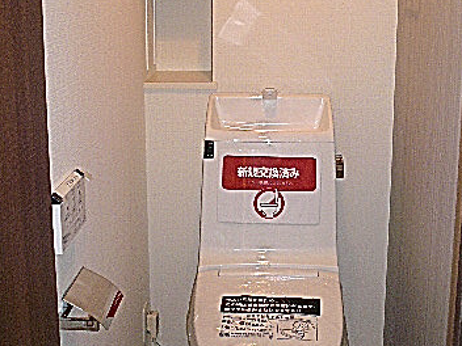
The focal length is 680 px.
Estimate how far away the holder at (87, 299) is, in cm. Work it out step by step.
Edges: (95, 271), (61, 330)
True span ≈ 13.6 cm
Span in the image = √((95 − 61)² + (330 − 271)²) = 68 px
Depth = focal length × true span / span in the image = 680 × 13.6 / 68 = 136.0 cm
